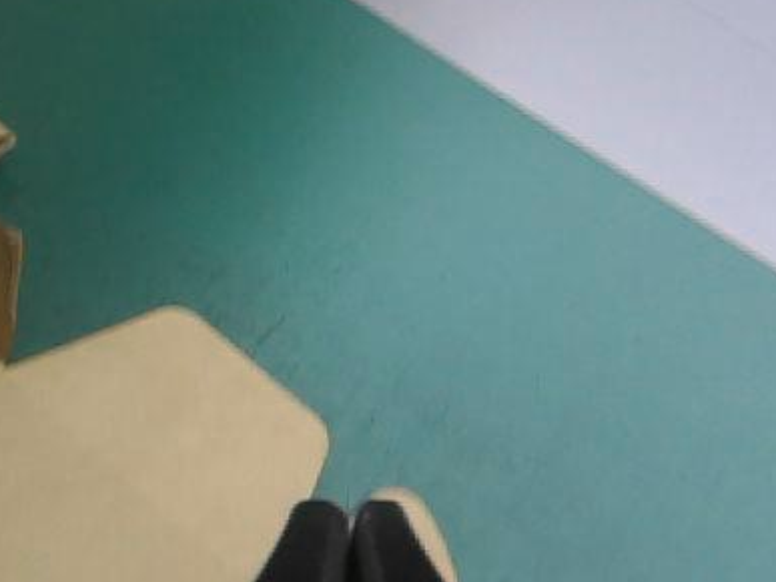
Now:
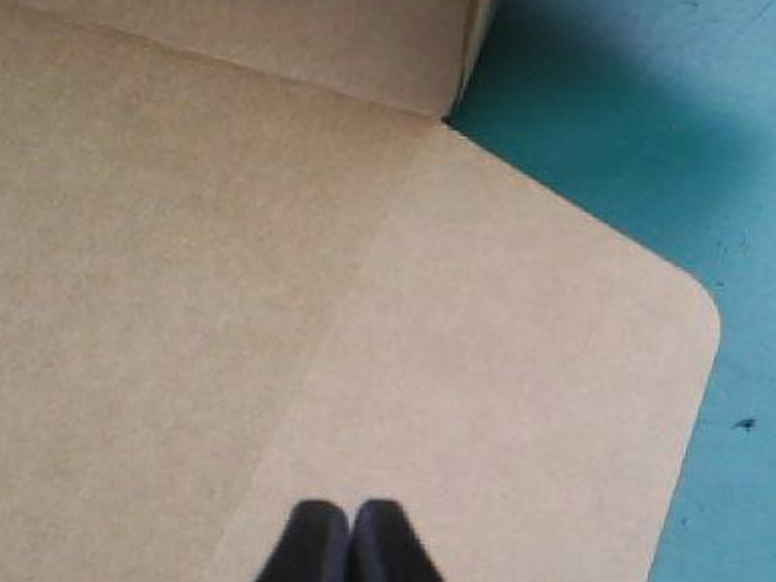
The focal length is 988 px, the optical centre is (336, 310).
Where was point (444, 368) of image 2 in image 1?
out of view
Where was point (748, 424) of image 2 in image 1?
out of view
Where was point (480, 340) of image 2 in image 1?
out of view
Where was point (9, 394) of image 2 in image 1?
out of view
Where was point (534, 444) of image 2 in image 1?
out of view
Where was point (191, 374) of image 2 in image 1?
out of view
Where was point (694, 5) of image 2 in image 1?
out of view
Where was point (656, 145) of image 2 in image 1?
out of view
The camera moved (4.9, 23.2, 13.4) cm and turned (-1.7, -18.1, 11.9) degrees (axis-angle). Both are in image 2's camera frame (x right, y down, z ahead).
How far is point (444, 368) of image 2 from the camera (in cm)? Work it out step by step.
In image 1: out of view, so can't triangulate
Depth ≈ 27.2 cm
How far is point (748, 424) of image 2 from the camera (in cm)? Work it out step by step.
In image 1: out of view, so can't triangulate
Depth ≈ 25.8 cm
